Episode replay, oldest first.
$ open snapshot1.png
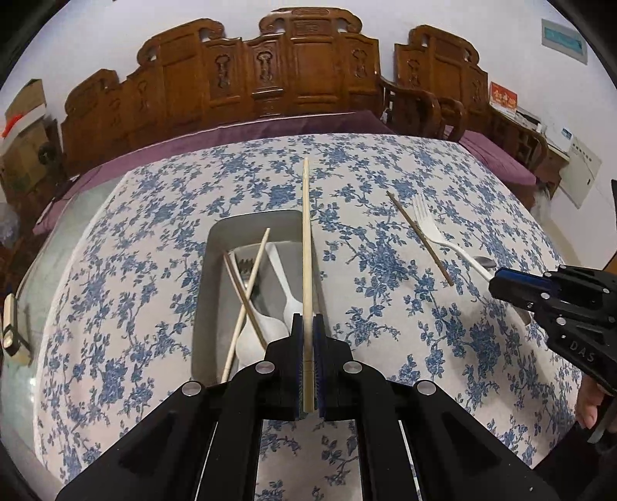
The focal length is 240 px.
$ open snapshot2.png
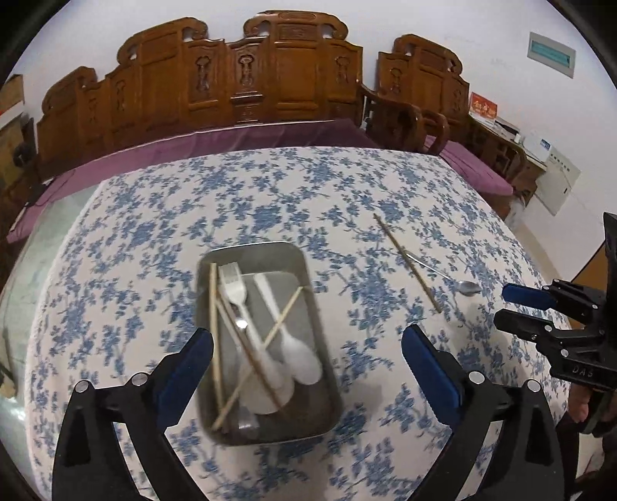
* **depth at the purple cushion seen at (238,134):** 899 mm
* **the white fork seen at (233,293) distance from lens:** 262 mm
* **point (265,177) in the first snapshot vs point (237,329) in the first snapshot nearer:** Point (237,329) in the first snapshot
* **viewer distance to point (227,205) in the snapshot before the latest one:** 384 mm
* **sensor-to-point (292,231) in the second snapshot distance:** 367 mm
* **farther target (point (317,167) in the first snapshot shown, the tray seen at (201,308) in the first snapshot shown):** Point (317,167) in the first snapshot shown
